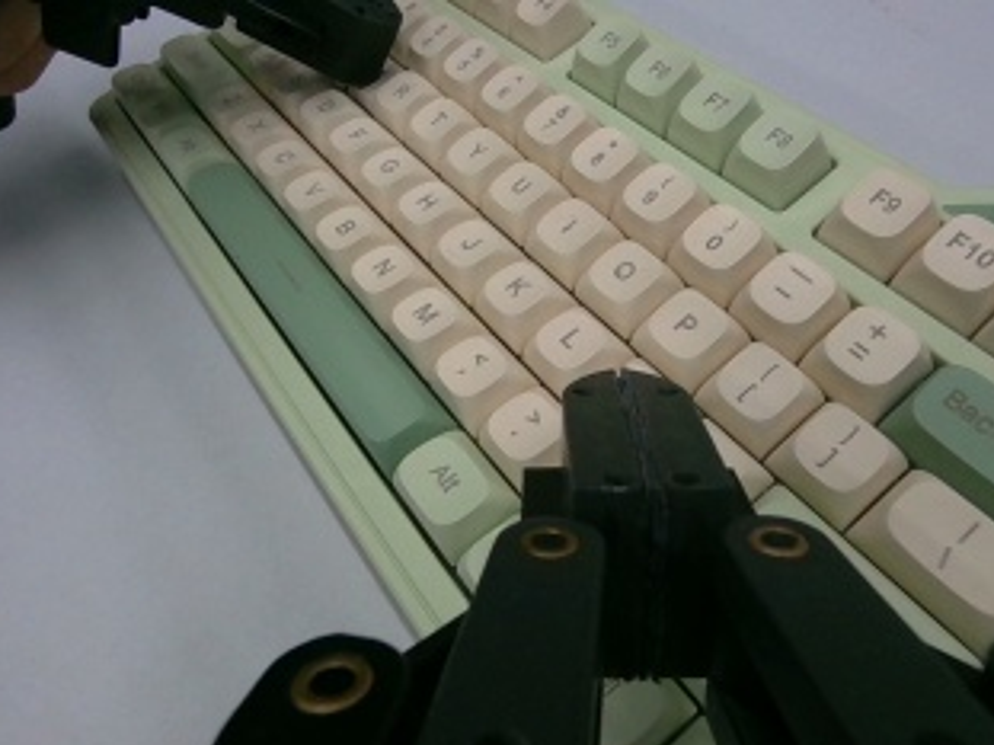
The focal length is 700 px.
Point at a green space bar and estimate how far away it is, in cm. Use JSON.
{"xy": [388, 407], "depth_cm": 14.5}
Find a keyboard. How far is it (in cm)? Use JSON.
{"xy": [528, 215], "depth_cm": 16.4}
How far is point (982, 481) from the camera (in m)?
0.112
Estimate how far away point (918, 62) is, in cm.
21.4
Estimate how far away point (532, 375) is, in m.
0.144
